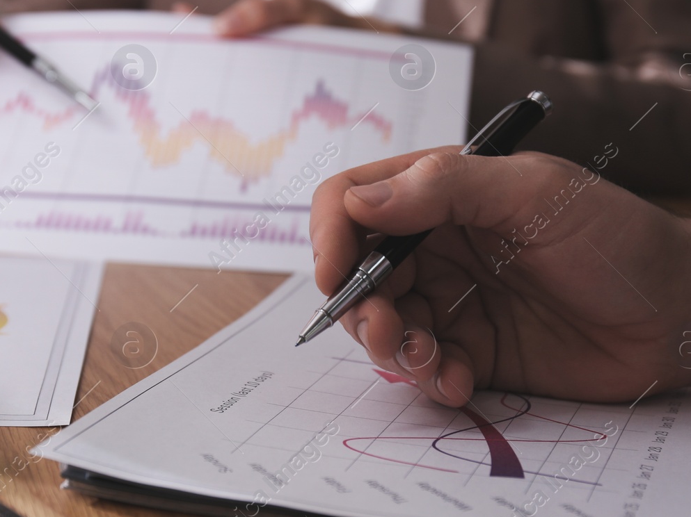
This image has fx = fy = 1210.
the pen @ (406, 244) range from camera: 46.4 cm
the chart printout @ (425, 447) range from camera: 42.1 cm
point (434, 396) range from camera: 45.1 cm
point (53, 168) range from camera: 68.6 cm
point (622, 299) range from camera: 46.1 cm
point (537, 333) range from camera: 47.7 cm
